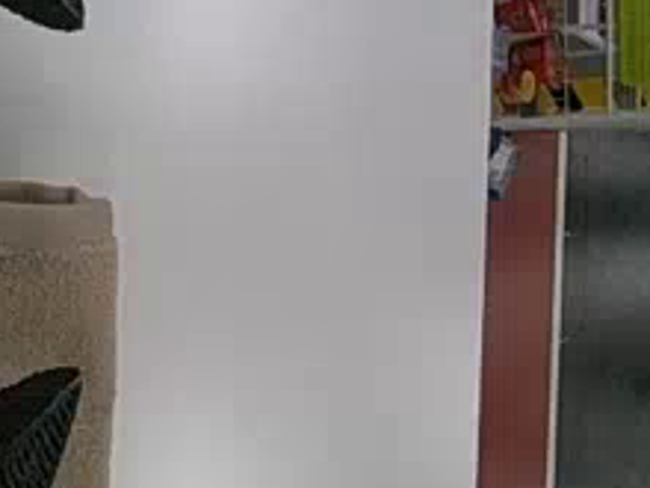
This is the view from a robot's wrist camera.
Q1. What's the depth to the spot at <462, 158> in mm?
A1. roughly 495 mm

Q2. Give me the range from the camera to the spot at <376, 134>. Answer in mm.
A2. roughly 405 mm

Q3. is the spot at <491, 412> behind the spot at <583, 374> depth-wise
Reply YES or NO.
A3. NO

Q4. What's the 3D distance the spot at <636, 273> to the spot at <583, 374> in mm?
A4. roughly 1168 mm

